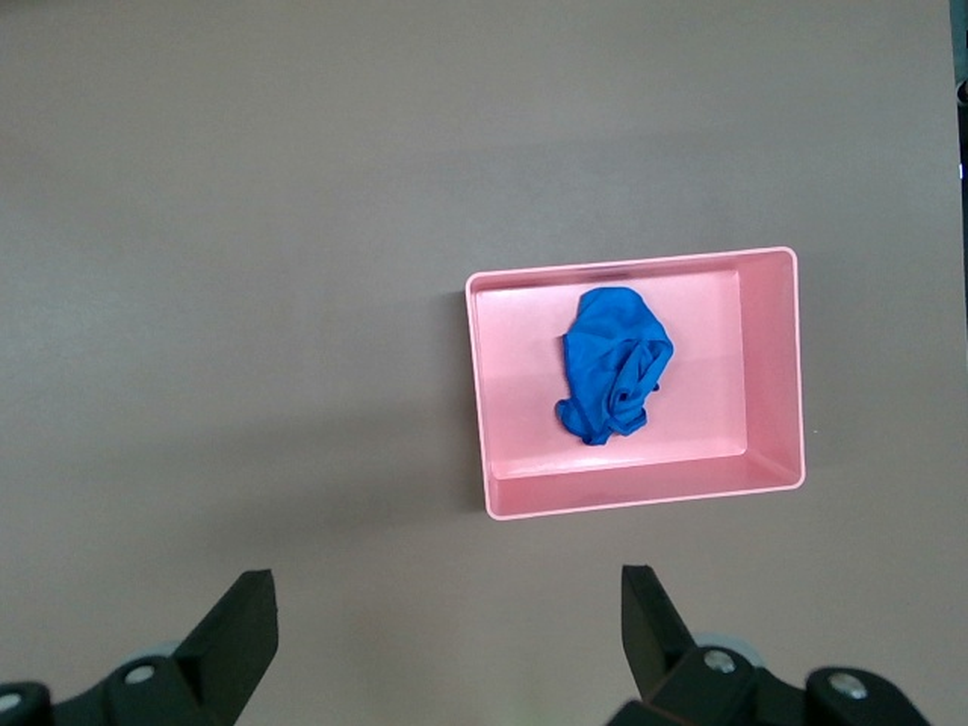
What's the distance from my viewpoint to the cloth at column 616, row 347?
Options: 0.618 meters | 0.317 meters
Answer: 0.618 meters
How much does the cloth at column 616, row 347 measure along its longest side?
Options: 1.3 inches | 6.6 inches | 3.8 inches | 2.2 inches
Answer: 6.6 inches
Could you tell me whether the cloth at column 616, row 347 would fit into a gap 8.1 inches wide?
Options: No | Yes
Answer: Yes
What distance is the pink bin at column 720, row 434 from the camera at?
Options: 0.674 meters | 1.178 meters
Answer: 0.674 meters
